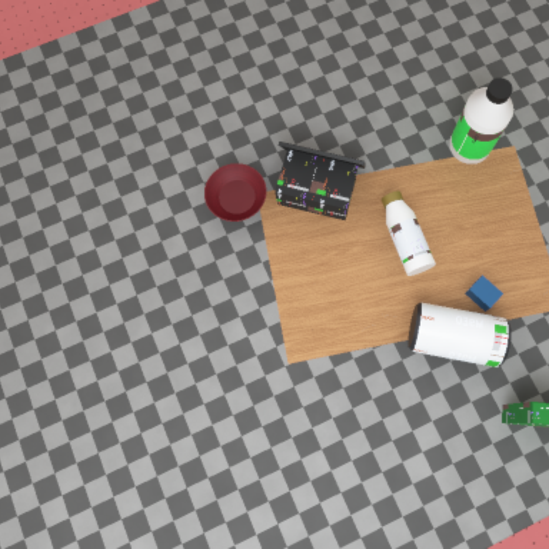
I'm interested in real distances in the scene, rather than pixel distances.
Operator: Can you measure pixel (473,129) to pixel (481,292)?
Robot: ~22.1 centimetres
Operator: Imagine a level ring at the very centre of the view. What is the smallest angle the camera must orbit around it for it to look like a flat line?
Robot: ~75 deg
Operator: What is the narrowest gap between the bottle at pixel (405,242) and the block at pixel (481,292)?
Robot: ~5.7 centimetres
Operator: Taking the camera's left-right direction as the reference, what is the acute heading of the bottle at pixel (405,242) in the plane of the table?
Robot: ~72 deg
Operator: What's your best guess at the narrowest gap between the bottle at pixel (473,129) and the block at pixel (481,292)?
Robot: ~17.9 centimetres
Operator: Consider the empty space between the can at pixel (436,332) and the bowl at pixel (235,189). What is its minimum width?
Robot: ~25.6 centimetres
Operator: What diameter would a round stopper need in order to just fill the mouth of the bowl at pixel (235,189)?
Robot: ~8.7 centimetres
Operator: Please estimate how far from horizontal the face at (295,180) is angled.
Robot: ~0 deg
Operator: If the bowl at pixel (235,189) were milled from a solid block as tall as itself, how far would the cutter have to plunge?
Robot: ~1.8 centimetres
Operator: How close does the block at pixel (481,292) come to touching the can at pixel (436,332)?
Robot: ~1.3 centimetres
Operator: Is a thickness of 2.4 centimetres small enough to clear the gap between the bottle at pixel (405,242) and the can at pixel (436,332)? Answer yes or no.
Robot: yes
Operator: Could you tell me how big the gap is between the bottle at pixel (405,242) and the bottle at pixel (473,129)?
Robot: ~11.0 centimetres
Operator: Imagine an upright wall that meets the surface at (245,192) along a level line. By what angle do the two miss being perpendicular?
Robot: ~1 deg
